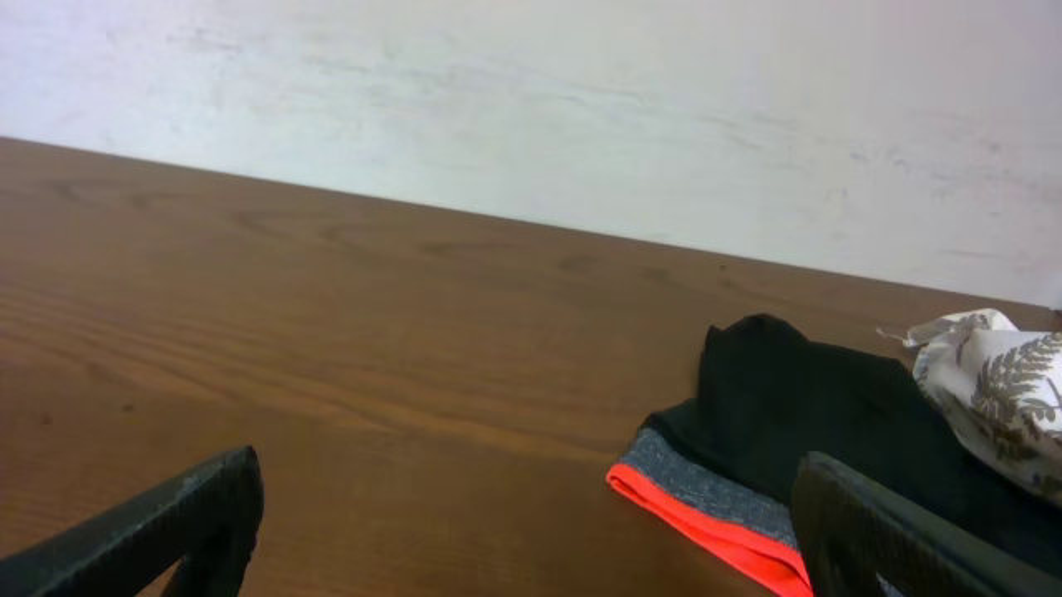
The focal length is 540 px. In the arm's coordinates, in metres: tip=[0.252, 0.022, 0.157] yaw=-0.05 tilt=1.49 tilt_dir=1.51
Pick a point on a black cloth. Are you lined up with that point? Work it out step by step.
Black cloth: pixel (798, 397)
Going straight down, the gripper lands: below the image
Error right in the image ≈ 0.194 m
Error up in the image ≈ 0.215 m
Image right, in the arm's axes = (cos(yaw), sin(yaw)) = (cos(-0.05), sin(-0.05)) = (0.999, -0.050)
Image up, in the arm's axes = (-sin(yaw), cos(yaw)) = (0.050, 0.999)
Move = error right × image right + error up × image up = 0.194 × (0.999, -0.050) + 0.215 × (0.050, 0.999) = (0.205, 0.205) m
Target = tip + move = (0.252, 0.022) + (0.205, 0.205) = (0.457, 0.227) m
Length of the move = √(0.205² + 0.205²) = 0.290 m
Lined up (within 0.02 m)? 0.290 ≥ 0.02, so no
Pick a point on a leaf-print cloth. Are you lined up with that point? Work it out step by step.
Leaf-print cloth: pixel (986, 364)
Going straight down, the gripper lands: below the image
Error right in the image ≈ 0.278 m
Error up in the image ≈ 0.188 m
Image right, in the arm's axes = (cos(yaw), sin(yaw)) = (cos(-0.05), sin(-0.05)) = (0.999, -0.050)
Image up, in the arm's axes = (-sin(yaw), cos(yaw)) = (0.050, 0.999)
Move = error right × image right + error up × image up = 0.278 × (0.999, -0.050) + 0.188 × (0.050, 0.999) = (0.287, 0.174) m
Target = tip + move = (0.252, 0.022) + (0.287, 0.174) = (0.539, 0.196) m
Length of the move = √(0.287² + 0.174²) = 0.336 m
Lined up (within 0.02 m)? 0.336 ≥ 0.02, so no
